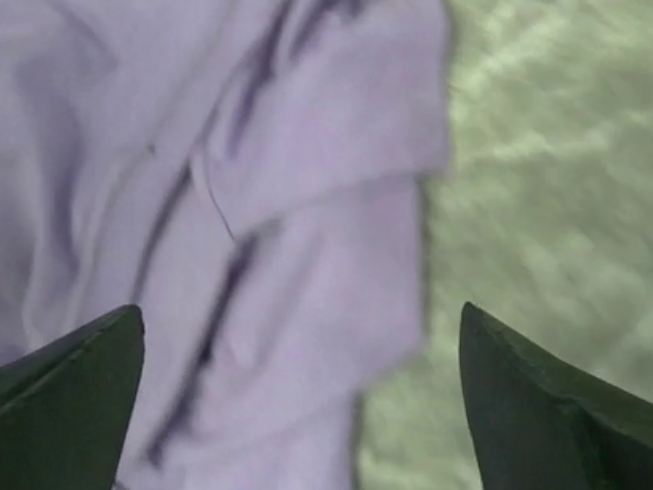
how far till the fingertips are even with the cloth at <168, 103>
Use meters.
~0.135 m
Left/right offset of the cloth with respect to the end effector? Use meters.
0.061 m to the left
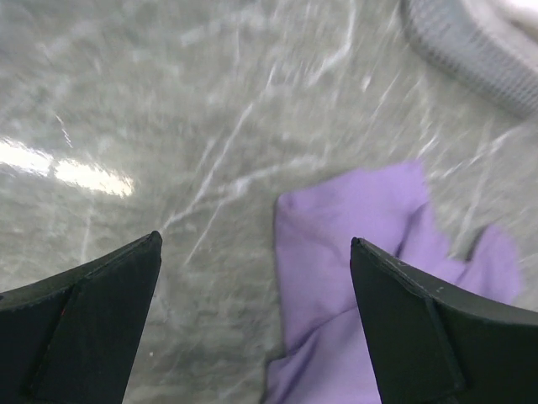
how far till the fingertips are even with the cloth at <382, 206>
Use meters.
~0.141 m
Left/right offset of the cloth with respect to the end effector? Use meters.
0.125 m to the right
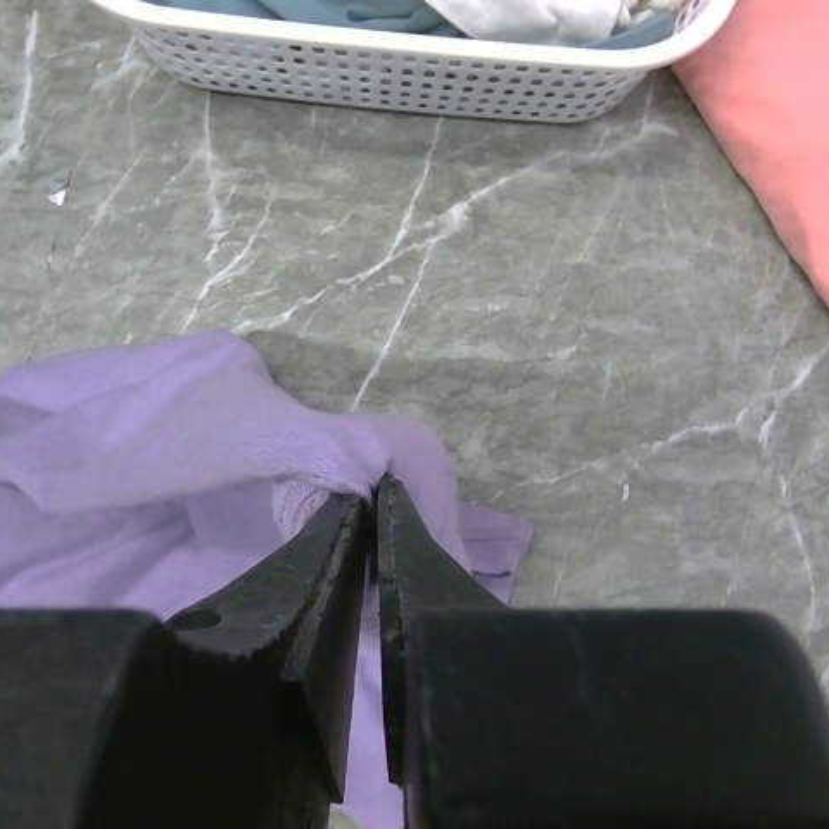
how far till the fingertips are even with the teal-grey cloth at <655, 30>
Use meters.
~0.312 m
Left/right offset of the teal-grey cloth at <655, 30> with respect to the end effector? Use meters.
0.144 m to the right
